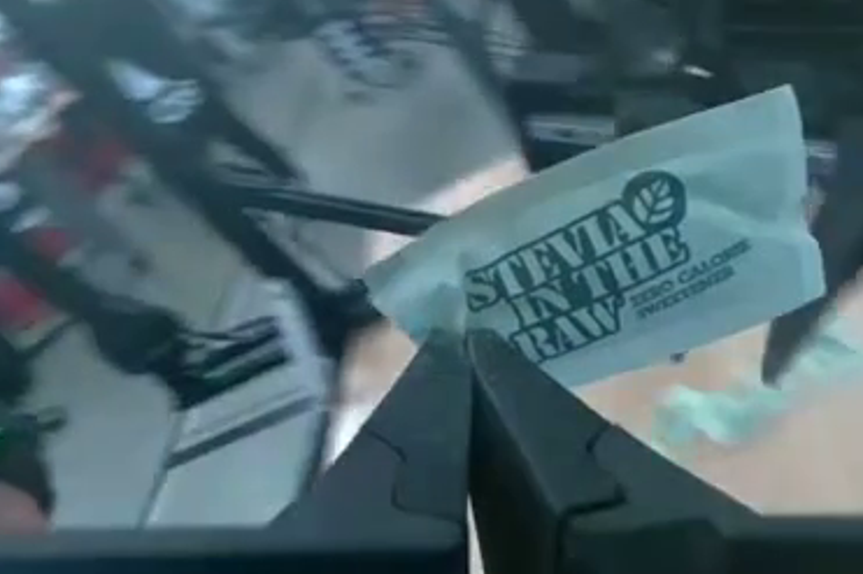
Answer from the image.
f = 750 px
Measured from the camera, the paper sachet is eleven centimetres away.
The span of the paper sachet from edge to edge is three centimetres.
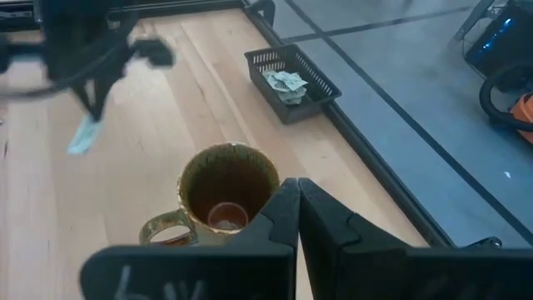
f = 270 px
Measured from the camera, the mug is thirty-two centimetres away.
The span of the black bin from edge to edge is eleven centimetres.
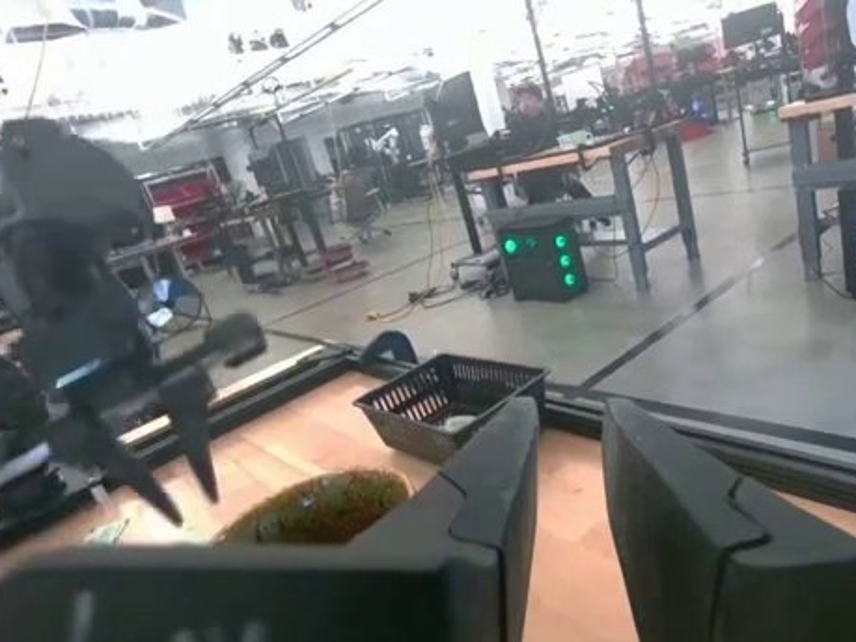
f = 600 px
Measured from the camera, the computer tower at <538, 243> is three hundred eighty-three centimetres away.
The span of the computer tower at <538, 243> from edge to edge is fifty-two centimetres.
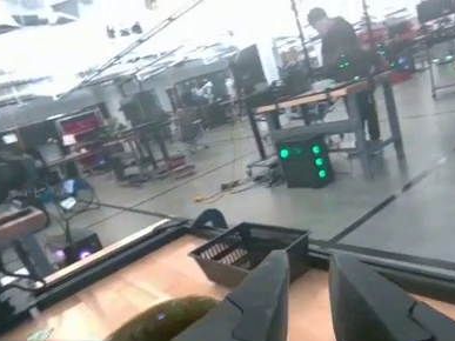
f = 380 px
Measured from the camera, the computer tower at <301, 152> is three hundred eighty-three centimetres away.
